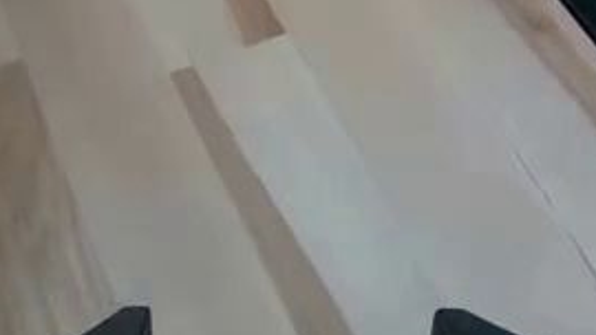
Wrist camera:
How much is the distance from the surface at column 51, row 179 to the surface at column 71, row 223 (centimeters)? 1.7
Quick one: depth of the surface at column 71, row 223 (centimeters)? 21.1
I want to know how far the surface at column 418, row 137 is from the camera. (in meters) 0.239
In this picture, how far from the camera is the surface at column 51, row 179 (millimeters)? 217
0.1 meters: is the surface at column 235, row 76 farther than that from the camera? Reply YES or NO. YES.
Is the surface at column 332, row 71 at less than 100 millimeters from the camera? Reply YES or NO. NO.
